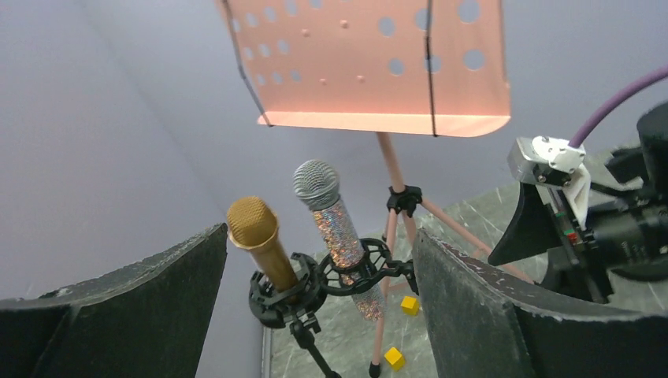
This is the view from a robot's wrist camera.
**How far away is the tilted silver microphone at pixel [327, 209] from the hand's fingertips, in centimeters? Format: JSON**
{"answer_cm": 21.7}

